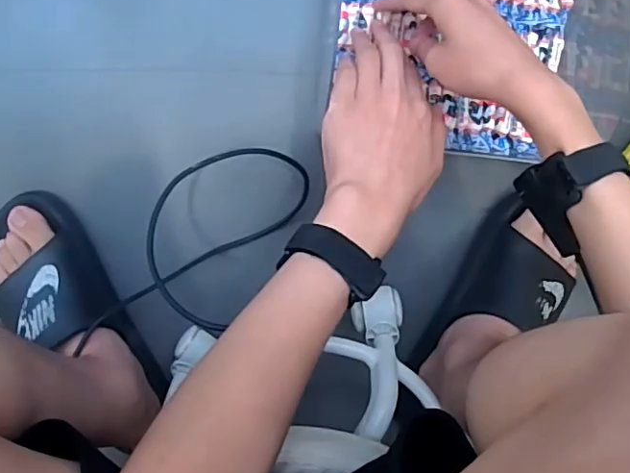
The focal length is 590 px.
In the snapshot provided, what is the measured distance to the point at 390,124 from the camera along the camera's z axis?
1.374 ft

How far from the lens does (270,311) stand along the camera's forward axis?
0.338m

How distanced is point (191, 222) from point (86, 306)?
0.430 ft

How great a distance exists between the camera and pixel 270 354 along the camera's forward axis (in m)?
0.321

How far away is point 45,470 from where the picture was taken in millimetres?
256

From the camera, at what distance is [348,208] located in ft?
1.264

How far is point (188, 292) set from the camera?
0.585m

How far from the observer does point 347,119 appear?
1.378ft

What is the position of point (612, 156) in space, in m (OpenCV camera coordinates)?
(0.183, -0.053, 0.333)

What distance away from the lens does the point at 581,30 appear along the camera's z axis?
52.0cm

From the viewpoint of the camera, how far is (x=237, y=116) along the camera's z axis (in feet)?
1.808

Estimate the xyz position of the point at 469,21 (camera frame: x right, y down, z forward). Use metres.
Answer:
(0.104, -0.155, 0.390)

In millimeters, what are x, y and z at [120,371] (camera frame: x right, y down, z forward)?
(-169, 110, 476)
